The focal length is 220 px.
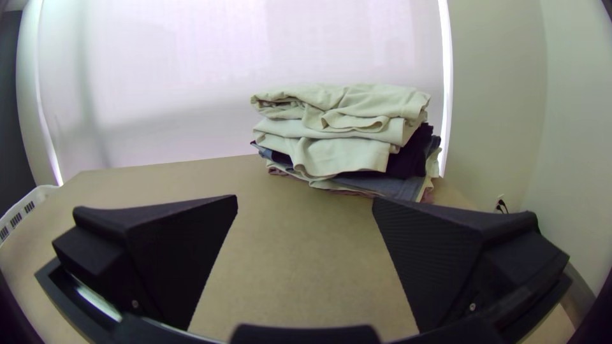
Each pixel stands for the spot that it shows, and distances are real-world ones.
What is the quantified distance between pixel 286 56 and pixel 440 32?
0.505m

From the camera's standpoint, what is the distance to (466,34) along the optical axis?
1.724 ft

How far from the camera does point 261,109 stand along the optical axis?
402 mm

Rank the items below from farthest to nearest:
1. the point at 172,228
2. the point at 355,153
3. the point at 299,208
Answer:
the point at 299,208, the point at 355,153, the point at 172,228

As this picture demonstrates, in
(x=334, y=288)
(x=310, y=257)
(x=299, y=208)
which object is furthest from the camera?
(x=299, y=208)

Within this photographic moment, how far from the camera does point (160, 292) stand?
0.045 metres

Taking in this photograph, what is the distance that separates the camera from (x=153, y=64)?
52.5 cm

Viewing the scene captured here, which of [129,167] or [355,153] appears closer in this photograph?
[355,153]

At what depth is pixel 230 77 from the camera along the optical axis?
56.2 cm

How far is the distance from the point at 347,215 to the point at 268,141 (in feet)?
0.664

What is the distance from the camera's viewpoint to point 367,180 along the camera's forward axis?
29.2 centimetres

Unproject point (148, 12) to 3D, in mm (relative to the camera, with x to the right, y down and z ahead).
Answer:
(-505, -428, 463)

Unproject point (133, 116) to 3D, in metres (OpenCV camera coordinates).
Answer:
(-0.587, -0.099, 0.568)

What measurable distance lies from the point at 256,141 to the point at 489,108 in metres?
0.767

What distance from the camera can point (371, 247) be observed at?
23.4 centimetres

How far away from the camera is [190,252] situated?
6.2cm

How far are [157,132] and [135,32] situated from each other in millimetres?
356

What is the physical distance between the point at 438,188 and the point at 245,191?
1.117 ft

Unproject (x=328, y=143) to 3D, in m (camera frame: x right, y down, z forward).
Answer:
(0.032, -0.004, 0.314)

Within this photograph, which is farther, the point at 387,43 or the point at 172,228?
the point at 387,43

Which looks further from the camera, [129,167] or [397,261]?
[129,167]

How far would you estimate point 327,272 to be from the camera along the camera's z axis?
0.206 meters

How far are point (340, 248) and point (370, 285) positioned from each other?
65 millimetres
